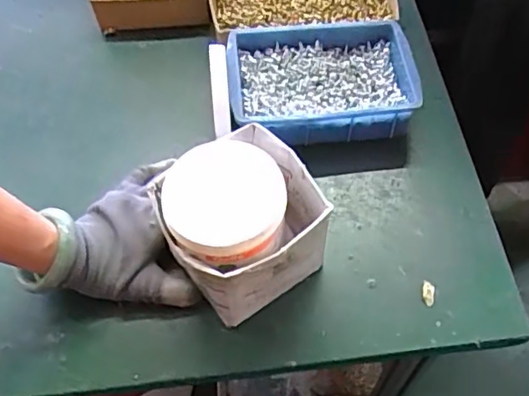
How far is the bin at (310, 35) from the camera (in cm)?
62.6
